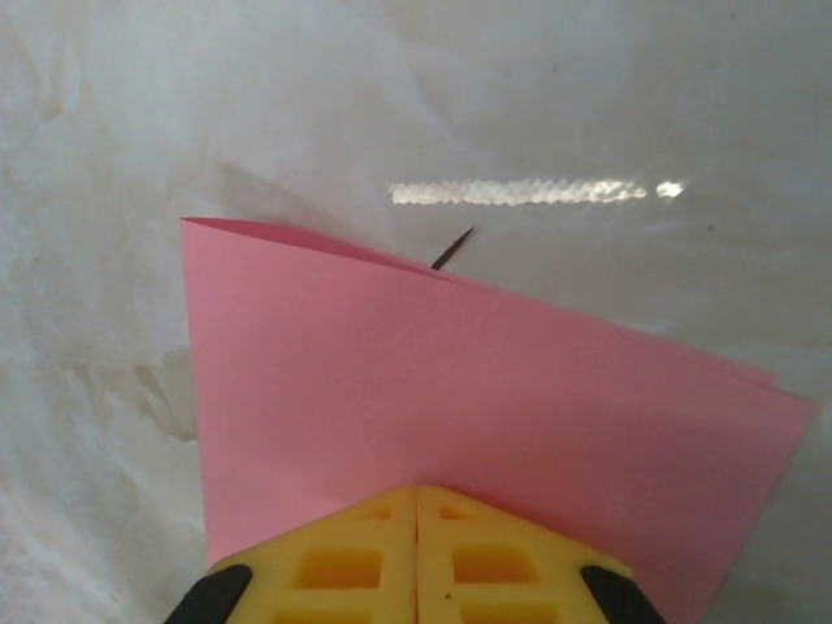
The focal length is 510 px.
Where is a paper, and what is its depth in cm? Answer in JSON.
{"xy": [359, 373], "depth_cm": 8.8}
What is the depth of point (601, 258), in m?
0.065
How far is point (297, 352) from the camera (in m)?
0.093
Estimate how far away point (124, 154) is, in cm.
11.2
